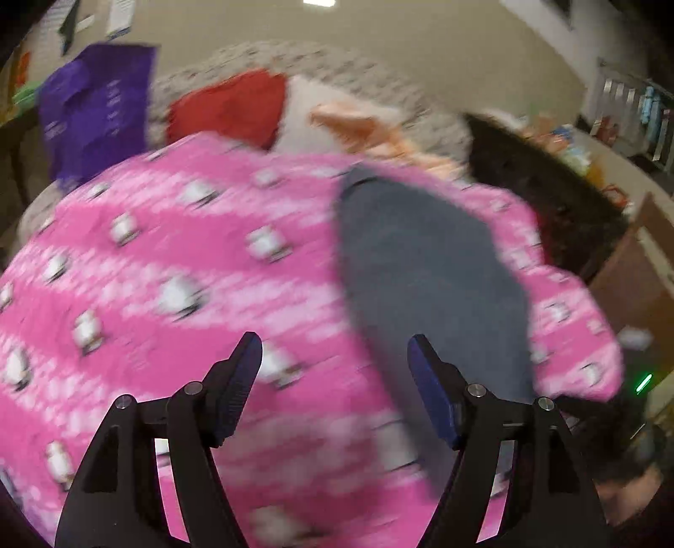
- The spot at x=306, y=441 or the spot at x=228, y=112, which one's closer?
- The spot at x=306, y=441.
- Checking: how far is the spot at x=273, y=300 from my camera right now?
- ~10.2 inches.
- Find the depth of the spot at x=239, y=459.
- ~5.5 inches.
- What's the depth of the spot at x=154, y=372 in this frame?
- ~6.9 inches.
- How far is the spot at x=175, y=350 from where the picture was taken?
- ~7.7 inches.
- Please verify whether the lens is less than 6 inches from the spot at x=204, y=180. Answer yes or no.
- No.
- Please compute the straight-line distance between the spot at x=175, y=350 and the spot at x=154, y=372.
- ~1.1 inches.
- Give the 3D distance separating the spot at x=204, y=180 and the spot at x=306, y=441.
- ~13.1 inches.
